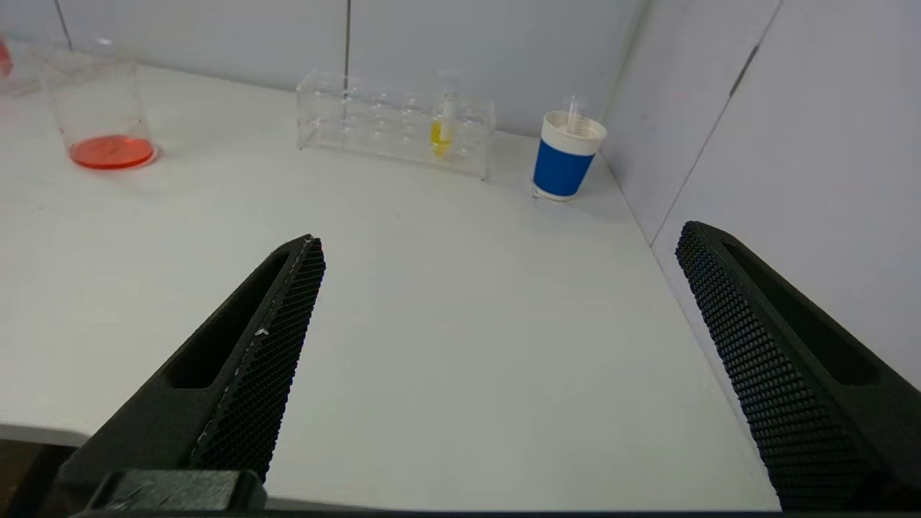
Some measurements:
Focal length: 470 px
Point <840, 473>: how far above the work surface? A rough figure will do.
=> 9 in
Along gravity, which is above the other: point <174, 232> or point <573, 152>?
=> Point <573, 152>
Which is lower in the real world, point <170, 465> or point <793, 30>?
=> Point <170, 465>
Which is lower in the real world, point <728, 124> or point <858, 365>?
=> Point <728, 124>
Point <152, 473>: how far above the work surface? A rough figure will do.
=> 8 in
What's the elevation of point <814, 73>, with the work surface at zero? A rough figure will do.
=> 9 in
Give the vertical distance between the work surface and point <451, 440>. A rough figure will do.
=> 0 in
